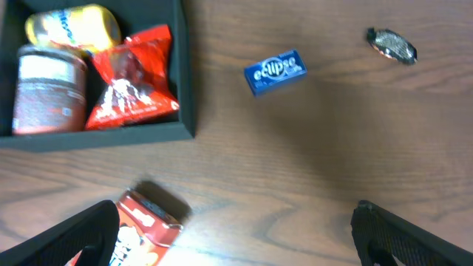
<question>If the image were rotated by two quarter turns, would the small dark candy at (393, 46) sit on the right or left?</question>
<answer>left</answer>
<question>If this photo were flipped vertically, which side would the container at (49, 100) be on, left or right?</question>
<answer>left</answer>
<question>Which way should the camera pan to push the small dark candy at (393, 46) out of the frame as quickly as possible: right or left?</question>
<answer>left</answer>
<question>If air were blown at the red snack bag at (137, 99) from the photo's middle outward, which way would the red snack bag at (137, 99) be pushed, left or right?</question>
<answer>left</answer>
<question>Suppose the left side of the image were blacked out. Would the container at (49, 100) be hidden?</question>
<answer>yes</answer>
